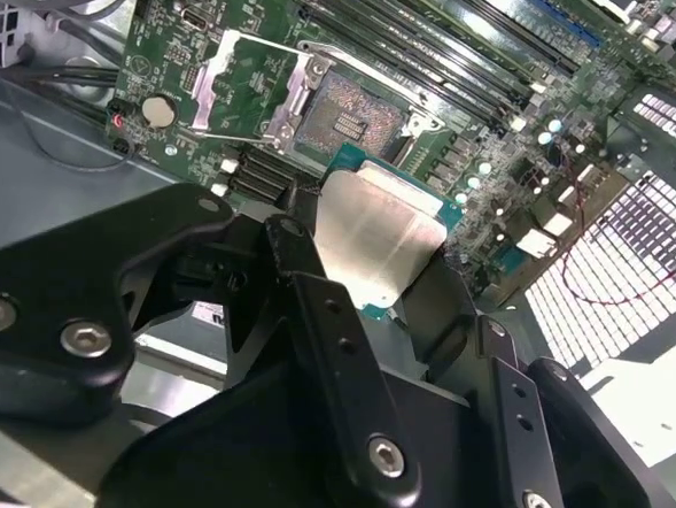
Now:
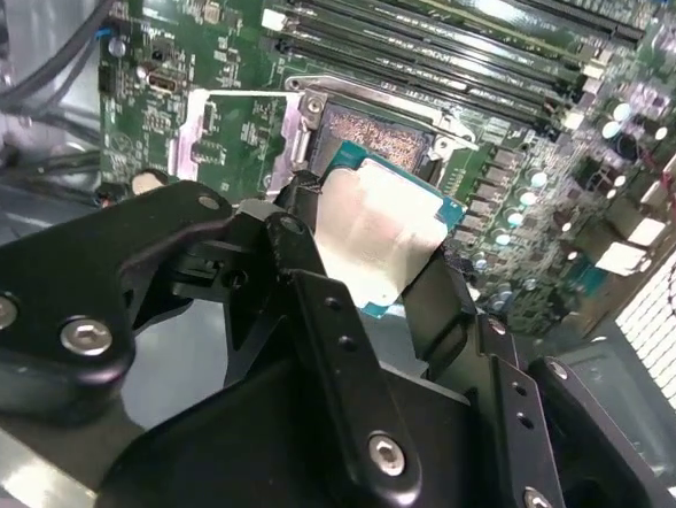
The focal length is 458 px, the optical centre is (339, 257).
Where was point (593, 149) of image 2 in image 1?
[530, 153]
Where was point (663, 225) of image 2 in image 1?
[571, 222]
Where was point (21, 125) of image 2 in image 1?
[45, 29]
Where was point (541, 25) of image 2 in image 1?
[506, 44]
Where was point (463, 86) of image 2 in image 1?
[439, 79]
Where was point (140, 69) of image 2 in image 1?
[176, 3]
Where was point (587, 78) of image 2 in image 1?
[533, 93]
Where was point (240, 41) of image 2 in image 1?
[267, 1]
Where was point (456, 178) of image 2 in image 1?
[420, 155]
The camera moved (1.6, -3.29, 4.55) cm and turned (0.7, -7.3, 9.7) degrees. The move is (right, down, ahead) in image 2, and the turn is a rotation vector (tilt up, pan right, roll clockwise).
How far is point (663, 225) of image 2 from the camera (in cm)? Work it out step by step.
In image 1: (571, 222)
Lens distortion: small
Without the rotation = (571, 222) rotated by (-0.7, 7.3, -9.7) degrees = (639, 178)
Shift in y = 178 - 225 = -47 px
Pixels from centre = 178 - 257 = -79 px
Depth = (focal length * move down - pixels from centre * move ahead) / shift = (458 * (-3.29) - (-79) * 4.55) / (-47) = (-1506.82 - (-359.45)) / (-47) = -1147.37 / (-47) = 24.4 cm
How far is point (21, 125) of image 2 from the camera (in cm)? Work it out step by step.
In image 1: (45, 29)
Lens distortion: small
Without the rotation = (45, 29) rotated by (-0.7, 7.3, -9.7) degrees = (92, 96)
Shift in x = 92 - 21 = 71 px
Pixels from centre = 92 - 339 = -247 px
Depth = (focal length * move right - pixels from centre * move ahead) / shift = (458 * 1.6 - (-247) * 4.55) / 71 = (732.8 - (-1123.85)) / 71 = 1856.65 / 71 = 26.2 cm
